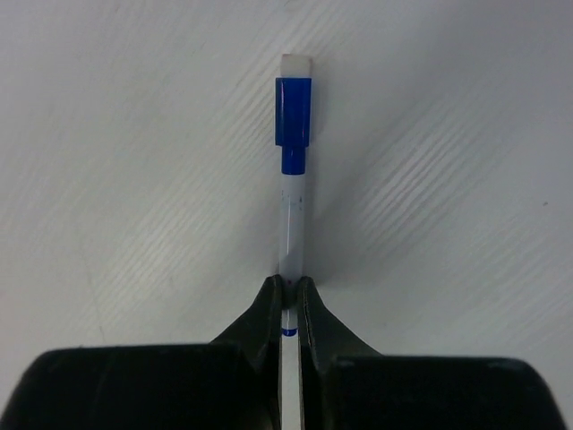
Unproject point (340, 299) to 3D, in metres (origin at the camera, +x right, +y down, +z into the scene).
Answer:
(0.021, 0.035, 0.158)

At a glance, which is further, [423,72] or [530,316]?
[530,316]

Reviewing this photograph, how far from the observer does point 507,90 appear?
0.126 metres

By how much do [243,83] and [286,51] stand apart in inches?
0.78

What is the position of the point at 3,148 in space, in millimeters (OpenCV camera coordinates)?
(-125, -31, 150)

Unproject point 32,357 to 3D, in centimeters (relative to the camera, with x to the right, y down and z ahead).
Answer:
(-13.9, 7.3, 18.6)

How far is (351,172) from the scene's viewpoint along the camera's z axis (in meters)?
0.140

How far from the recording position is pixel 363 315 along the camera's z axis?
0.160 meters

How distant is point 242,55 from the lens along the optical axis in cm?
13.0

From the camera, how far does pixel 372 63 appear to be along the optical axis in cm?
12.7

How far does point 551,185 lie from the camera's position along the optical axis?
134 millimetres

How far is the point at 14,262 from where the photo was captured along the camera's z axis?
16.8 centimetres

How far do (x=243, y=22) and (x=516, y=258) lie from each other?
5.60 inches

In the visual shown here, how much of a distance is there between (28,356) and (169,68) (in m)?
0.169

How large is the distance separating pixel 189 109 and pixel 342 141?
0.061 m

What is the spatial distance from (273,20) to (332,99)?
35 millimetres

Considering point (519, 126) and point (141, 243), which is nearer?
point (519, 126)

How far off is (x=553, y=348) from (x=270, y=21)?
0.596ft

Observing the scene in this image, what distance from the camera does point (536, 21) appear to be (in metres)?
0.118

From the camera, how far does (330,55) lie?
12.7 cm

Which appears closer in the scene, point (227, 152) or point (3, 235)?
point (227, 152)
